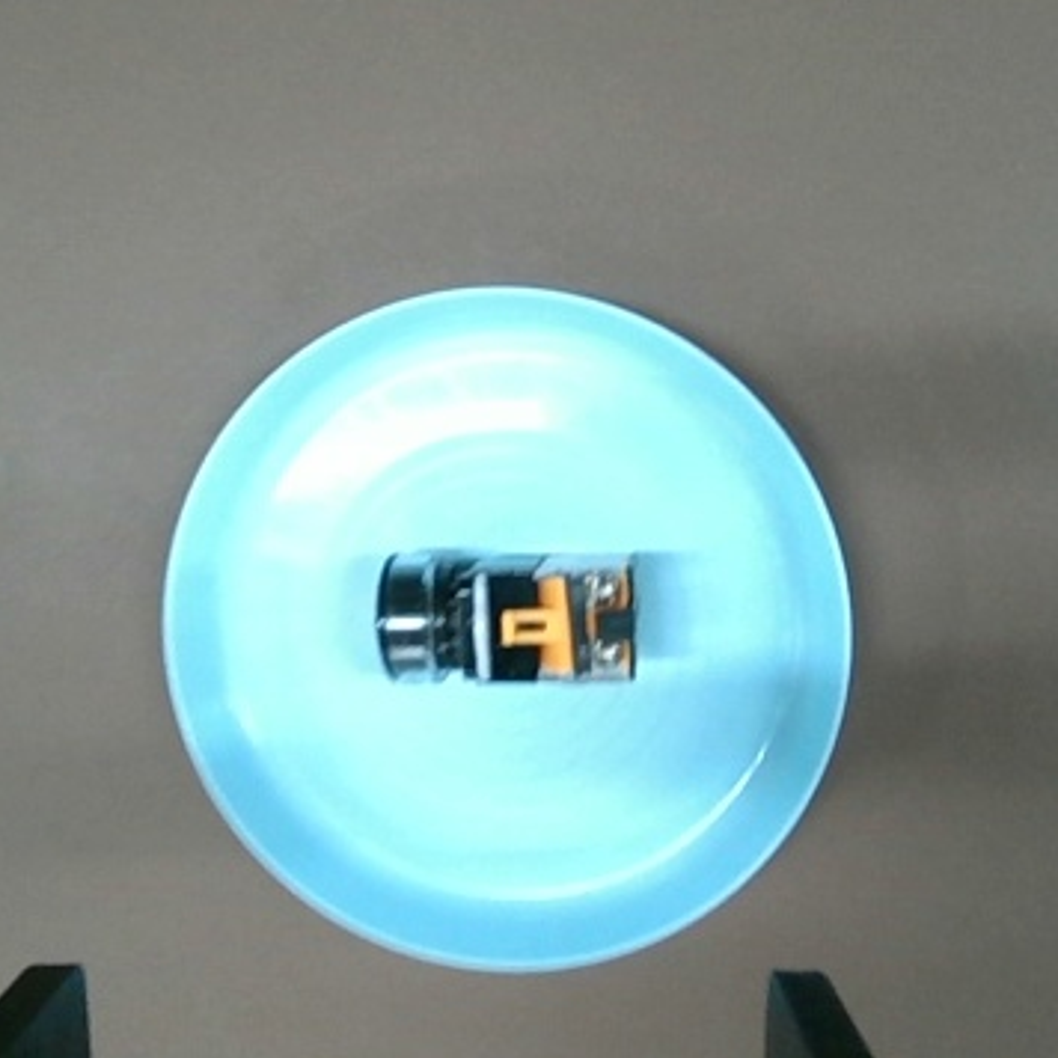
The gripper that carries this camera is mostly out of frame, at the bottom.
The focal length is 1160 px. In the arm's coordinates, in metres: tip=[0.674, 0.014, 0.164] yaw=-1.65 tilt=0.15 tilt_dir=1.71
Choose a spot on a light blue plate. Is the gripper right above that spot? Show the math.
Light blue plate: at (479, 824)
Spot straight below the gripper: (547, 753)
Gap right in the image ≈ -0.019 m
Gap up in the image ≈ -0.021 m
Image right, in the arm's axes = (cos(yaw), sin(yaw)) = (cos(-1.65), sin(-1.65)) = (-0.079, -0.997)
Image up, in the arm's axes = (-sin(yaw), cos(yaw)) = (0.997, -0.079)
Move = gap right × image right + gap up × image up = -0.019 × (-0.079, -0.997) + (-0.021) × (0.997, -0.079) = (-0.019, 0.021) m
Target = tip + move = (0.674, 0.014) + (-0.019, 0.021) = (0.655, 0.035) m
Length of the move = √((-0.019)² + 0.021²) = 0.028 m
Lined up (within 0.02 m)? 0.028 ≥ 0.02, so no
